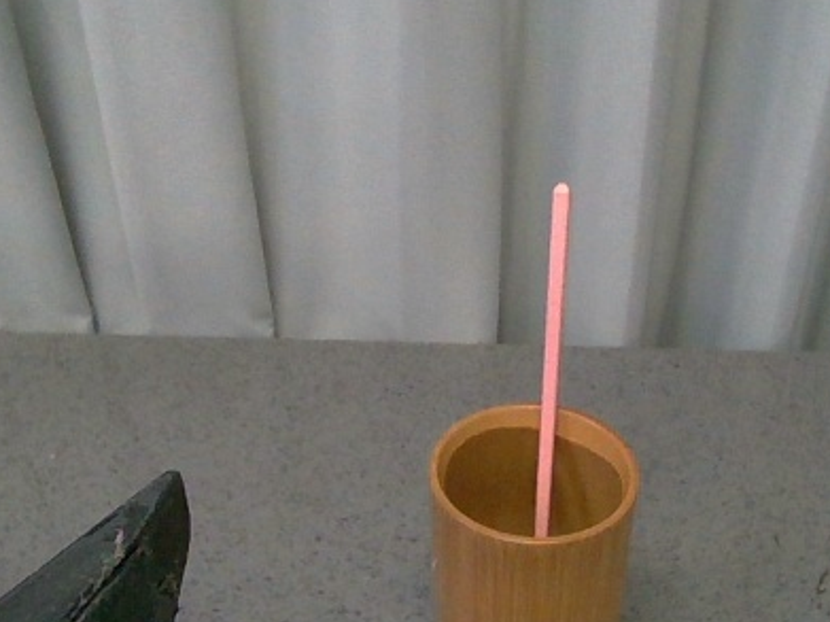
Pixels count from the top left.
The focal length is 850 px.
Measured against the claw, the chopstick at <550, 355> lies right.
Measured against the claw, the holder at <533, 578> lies right.
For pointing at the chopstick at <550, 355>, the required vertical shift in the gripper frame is down.
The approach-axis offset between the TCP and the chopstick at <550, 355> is 0.225 m.
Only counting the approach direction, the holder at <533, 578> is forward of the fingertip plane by 0.143 m.
